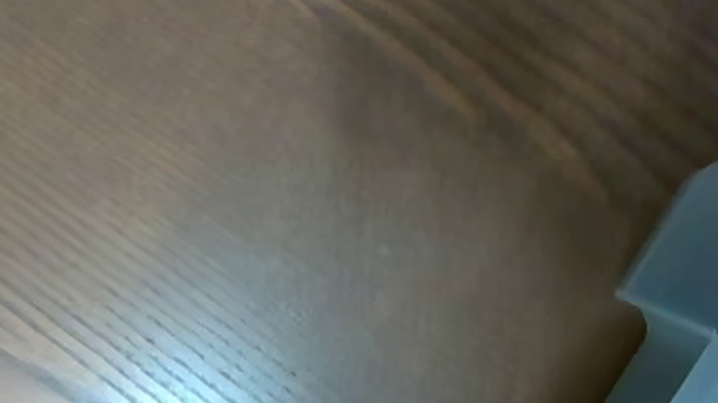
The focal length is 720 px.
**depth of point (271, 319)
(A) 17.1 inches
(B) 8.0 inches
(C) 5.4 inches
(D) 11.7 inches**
(D) 11.7 inches

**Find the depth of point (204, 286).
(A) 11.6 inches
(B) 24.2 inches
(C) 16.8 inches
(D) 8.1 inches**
(A) 11.6 inches

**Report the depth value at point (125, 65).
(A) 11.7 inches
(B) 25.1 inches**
(A) 11.7 inches

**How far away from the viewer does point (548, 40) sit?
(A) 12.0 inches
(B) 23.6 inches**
(A) 12.0 inches

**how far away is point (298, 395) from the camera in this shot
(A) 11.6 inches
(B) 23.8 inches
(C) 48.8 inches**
(A) 11.6 inches

